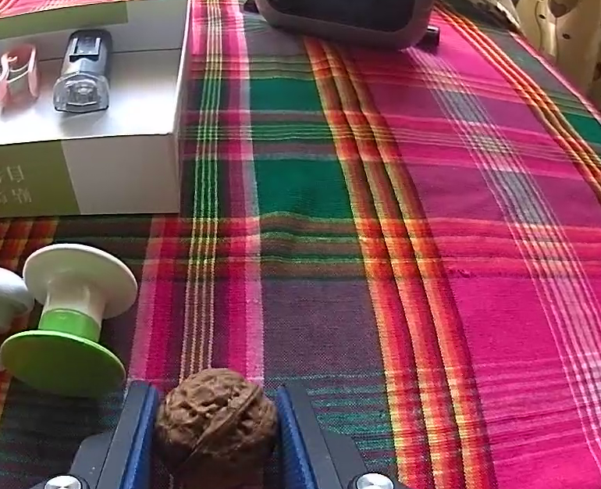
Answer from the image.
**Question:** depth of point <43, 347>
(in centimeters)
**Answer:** 10.1

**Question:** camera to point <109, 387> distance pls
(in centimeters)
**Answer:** 11.5

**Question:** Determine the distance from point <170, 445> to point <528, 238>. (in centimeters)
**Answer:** 16.5

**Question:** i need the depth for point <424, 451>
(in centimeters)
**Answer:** 12.4

